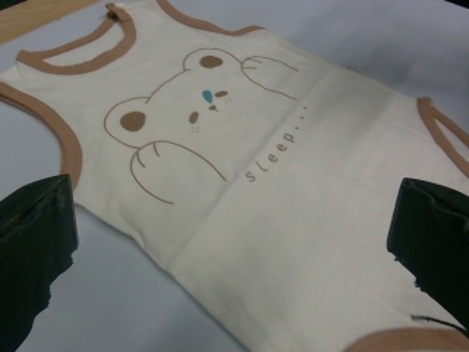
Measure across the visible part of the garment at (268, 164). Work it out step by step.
Real span ≈ 39.3 cm
Edges: (102, 23), (451, 319)
Span in the image = sqrt((451 - 102)^2 + (319 - 23)^2) = 458 px
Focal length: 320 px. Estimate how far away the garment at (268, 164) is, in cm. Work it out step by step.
Depth = focal length * real span / span in the image = 320 * 39.3 / 458 = 27.5 cm
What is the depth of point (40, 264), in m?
0.07
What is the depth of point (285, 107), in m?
0.29
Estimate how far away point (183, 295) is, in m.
0.19
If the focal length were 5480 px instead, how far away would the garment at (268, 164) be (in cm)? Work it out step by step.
Depth = focal length * real span / span in the image = 5480 * 39.3 / 458 = 470.2 cm
